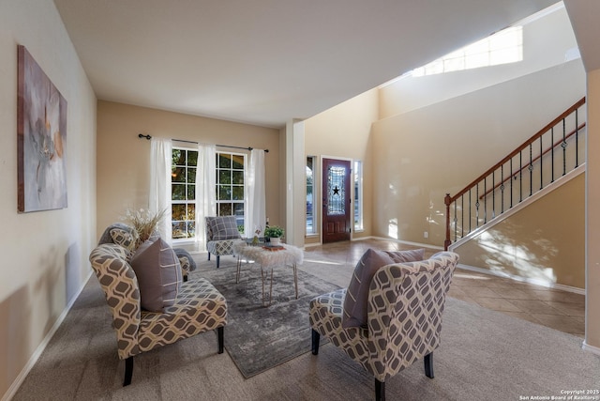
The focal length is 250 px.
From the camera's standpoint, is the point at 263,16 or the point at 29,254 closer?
the point at 29,254

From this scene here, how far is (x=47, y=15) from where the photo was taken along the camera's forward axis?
2.08 metres

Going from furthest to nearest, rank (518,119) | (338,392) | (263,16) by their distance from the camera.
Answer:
(518,119) > (263,16) > (338,392)

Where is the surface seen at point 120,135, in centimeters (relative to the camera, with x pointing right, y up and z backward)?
(-321, 116, -449)

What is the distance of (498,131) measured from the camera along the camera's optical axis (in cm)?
466

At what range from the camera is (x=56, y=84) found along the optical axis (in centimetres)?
229

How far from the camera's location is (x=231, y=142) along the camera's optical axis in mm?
5539

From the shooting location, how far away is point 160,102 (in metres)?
4.52

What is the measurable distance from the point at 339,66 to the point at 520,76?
11.9 ft

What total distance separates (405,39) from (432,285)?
256 centimetres

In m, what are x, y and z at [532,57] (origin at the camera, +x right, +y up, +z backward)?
(4.35, 2.66, -4.68)

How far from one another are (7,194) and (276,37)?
8.30 feet

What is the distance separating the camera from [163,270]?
1684mm

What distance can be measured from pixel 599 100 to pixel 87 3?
421 cm

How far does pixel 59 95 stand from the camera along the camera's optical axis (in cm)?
230

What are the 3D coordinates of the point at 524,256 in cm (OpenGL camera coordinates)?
(317, -79, -354)

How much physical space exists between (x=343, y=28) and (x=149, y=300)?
114 inches

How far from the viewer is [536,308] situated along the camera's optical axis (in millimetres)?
2695

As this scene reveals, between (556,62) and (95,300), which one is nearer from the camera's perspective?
(95,300)

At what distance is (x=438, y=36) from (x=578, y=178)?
2541 millimetres

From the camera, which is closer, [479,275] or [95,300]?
[95,300]

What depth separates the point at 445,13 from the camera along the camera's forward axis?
7.47 ft

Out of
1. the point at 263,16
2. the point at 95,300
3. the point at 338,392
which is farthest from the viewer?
the point at 95,300
